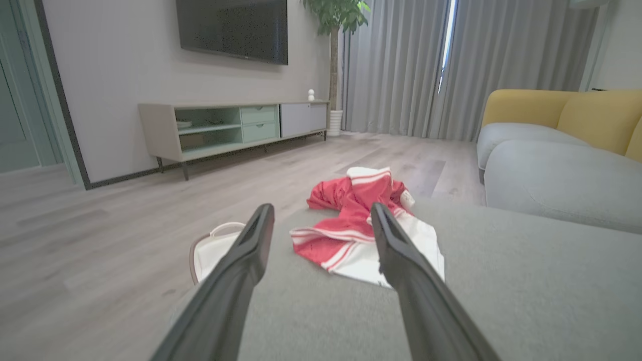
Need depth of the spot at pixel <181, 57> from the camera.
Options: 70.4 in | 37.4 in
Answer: 70.4 in
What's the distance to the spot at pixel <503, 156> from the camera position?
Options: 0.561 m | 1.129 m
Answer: 1.129 m
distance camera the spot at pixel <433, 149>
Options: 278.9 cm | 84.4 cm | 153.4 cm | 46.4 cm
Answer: 278.9 cm
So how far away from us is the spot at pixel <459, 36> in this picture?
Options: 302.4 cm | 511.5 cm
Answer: 302.4 cm
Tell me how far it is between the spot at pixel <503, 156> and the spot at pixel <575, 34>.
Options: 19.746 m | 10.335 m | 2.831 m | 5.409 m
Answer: 2.831 m
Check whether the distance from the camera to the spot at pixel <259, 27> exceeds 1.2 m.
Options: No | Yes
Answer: Yes
